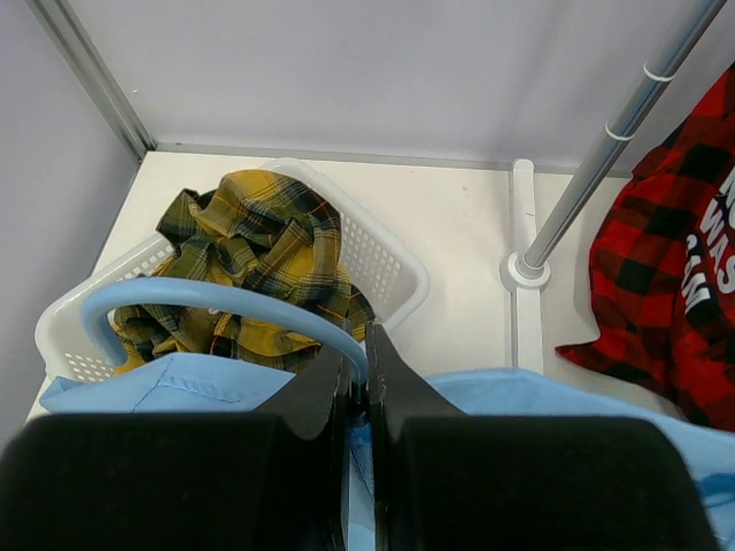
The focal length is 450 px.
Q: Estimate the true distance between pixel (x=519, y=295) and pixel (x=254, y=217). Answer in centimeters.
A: The distance is about 32.9 centimeters.
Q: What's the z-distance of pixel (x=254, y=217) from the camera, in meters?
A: I'd estimate 0.458 meters.
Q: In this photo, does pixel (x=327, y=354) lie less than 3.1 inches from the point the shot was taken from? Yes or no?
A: no
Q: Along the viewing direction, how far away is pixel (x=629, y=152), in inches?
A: Estimated at 25.3 inches.
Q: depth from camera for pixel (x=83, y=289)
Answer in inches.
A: Somewhere near 18.6 inches.
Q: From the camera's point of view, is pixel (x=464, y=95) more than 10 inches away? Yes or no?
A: yes
